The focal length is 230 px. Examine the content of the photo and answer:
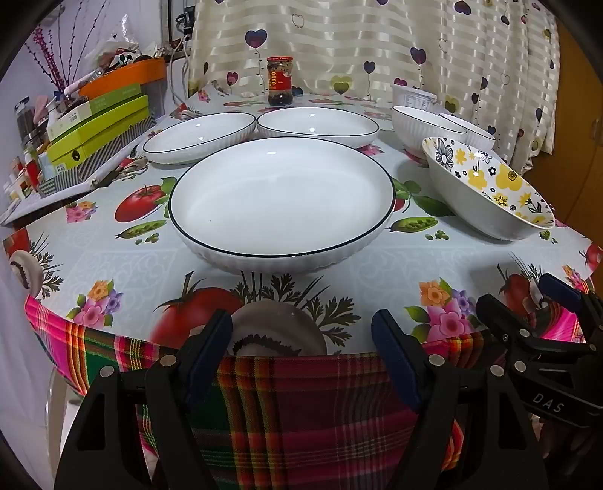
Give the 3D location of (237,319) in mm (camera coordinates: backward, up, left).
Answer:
(-124, -37, 35)

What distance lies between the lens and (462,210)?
16.4 cm

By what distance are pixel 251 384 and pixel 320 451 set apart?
0.063 m

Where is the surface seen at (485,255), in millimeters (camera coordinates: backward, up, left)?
(-156, -2, -164)

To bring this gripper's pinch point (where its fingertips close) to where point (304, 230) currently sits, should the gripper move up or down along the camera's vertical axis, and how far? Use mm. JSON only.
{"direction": "up", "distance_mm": 51}

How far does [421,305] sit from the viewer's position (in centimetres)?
12.9

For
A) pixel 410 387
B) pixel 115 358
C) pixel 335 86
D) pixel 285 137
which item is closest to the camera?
pixel 410 387

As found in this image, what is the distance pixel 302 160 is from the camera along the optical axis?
0.224 m

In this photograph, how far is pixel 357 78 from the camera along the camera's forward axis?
0.572 meters

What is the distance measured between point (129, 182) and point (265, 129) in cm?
19.9

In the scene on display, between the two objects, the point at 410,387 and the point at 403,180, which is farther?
the point at 403,180

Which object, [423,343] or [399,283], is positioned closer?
[423,343]

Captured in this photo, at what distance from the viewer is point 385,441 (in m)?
0.099

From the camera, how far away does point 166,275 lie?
0.144 metres

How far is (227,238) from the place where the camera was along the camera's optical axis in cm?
16.0

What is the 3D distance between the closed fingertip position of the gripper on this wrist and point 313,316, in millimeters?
9

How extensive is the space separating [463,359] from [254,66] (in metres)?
0.800

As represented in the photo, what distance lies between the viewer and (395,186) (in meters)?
0.224

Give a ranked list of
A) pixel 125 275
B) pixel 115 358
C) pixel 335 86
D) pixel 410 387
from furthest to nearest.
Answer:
pixel 335 86 → pixel 125 275 → pixel 115 358 → pixel 410 387

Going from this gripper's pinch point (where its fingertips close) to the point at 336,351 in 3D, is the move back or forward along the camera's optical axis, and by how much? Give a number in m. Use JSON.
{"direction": "back", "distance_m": 0.019}

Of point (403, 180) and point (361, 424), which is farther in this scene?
point (403, 180)

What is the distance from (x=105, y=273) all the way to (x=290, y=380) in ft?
0.552

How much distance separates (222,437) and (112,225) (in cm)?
22.2

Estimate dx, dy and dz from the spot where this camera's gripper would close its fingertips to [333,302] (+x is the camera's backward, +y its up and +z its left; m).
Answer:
(-0.001, 0.006, -0.020)

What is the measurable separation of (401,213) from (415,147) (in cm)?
15.3

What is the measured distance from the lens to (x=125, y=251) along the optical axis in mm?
159

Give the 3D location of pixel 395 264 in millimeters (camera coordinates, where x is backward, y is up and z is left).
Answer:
(-151, -7, -66)
